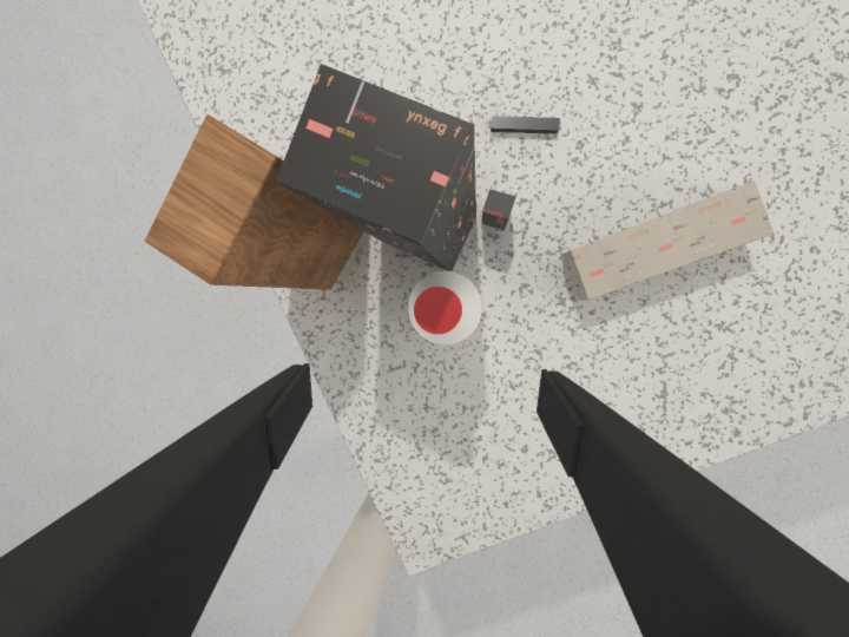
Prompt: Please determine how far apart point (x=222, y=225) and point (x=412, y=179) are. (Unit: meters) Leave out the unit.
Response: 0.122

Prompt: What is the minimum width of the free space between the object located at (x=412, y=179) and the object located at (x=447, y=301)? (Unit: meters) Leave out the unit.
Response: 0.006

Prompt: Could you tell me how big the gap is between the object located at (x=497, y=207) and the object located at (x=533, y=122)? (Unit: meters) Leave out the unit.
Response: 0.072

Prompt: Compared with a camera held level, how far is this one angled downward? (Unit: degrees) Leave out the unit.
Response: 81

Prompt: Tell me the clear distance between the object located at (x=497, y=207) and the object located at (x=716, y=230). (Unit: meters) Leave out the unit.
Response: 0.062

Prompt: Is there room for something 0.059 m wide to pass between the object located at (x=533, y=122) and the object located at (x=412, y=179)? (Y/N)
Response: Y.

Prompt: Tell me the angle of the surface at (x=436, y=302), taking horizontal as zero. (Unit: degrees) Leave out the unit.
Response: 0

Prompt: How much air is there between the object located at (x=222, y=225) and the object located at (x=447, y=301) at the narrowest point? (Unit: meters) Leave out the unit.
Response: 0.095

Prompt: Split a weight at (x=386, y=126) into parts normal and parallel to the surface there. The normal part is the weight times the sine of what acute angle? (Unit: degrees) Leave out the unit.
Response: 90

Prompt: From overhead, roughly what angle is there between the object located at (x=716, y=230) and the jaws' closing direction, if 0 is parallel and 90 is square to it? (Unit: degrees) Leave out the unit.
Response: 22

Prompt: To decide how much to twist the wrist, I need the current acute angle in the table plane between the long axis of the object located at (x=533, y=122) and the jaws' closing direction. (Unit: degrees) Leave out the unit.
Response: 4

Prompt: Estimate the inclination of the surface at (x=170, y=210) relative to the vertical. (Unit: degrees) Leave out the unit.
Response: 90

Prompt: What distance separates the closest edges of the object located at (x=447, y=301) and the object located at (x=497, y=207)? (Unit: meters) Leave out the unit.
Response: 0.060

